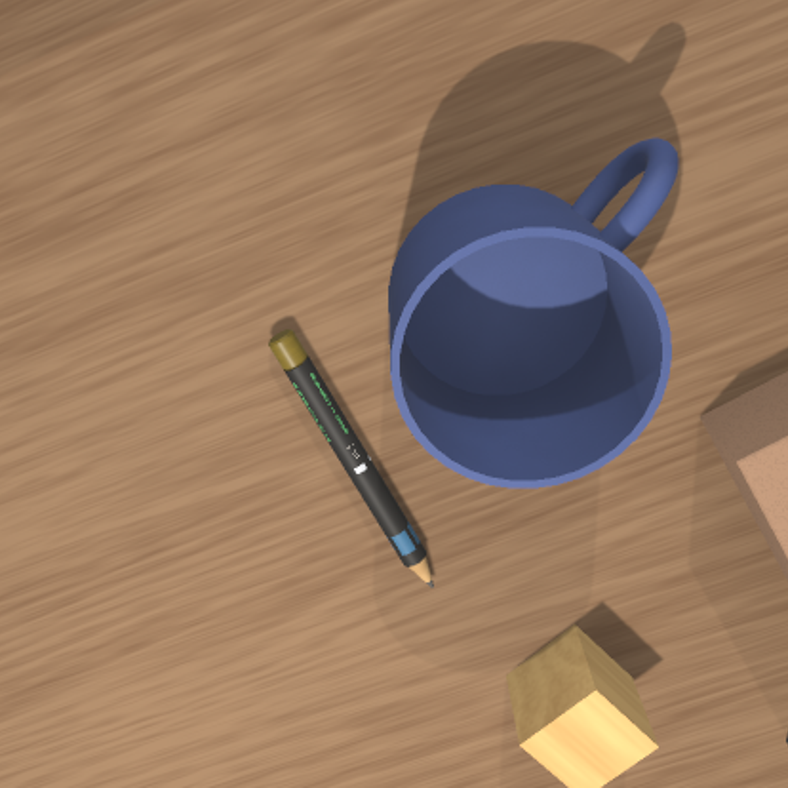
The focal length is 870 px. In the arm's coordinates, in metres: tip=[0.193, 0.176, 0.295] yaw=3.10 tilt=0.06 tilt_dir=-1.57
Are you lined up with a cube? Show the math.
Cube: pixel (579, 712)
Going straight down, the gripper lands at: (375, 184)
Error right in the image ≈ 0.093 m
Error up in the image ≈ -0.215 m
Image right, in the arm's axes = (cos(yaw), sin(yaw)) = (cos(3.10), sin(3.10)) = (-0.999, 0.042)
Image up, in the arm's axes = (-sin(yaw), cos(yaw)) = (-0.042, -0.999)
Move = error right * image right + error up * image up = 0.093 * (-0.999, 0.042) + (-0.215) * (-0.042, -0.999) = (-0.084, 0.219) m
Goal = tip + move = (0.193, 0.176) + (-0.084, 0.219) = (0.109, 0.395) m
Length of the move = sqrt((-0.084)^2 + 0.219^2) = 0.235 m
Lined up (within 0.02 m)? 0.235 >= 0.02, so no
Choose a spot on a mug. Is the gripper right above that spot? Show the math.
Mug: pixel (531, 326)
Going straight down, the gripper lands at: (375, 184)
Error right in the image ≈ 0.065 m
Error up in the image ≈ -0.055 m
Image right, in the arm's axes = (cos(yaw), sin(yaw)) = (cos(3.10), sin(3.10)) = (-0.999, 0.042)
Image up, in the arm's axes = (-sin(yaw), cos(yaw)) = (-0.042, -0.999)
Move = error right * image right + error up * image up = 0.065 * (-0.999, 0.042) + (-0.055) * (-0.042, -0.999) = (-0.063, 0.058) m
Goal = tip + move = (0.193, 0.176) + (-0.063, 0.058) = (0.130, 0.234) m
Length of the move = sqrt((-0.063)^2 + 0.058^2) = 0.086 m
Lined up (within 0.02 m)? 0.086 >= 0.02, so no
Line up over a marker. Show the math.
Marker: pixel (349, 452)
Going straight down, the gripper lands at: (375, 184)
Error right in the image ≈ -0.007 m
Error up in the image ≈ -0.110 m
Image right, in the arm's axes = (cos(yaw), sin(yaw)) = (cos(3.10), sin(3.10)) = (-0.999, 0.042)
Image up, in the arm's axes = (-sin(yaw), cos(yaw)) = (-0.042, -0.999)
Move = error right * image right + error up * image up = -0.007 * (-0.999, 0.042) + (-0.110) * (-0.042, -0.999) = (0.012, 0.110) m
Goal = tip + move = (0.193, 0.176) + (0.012, 0.110) = (0.205, 0.286) m
Length of the move = sqrt(0.012^2 + 0.110^2) = 0.111 m
Lined up already (within 0.02 m)? 0.111 >= 0.02, so no
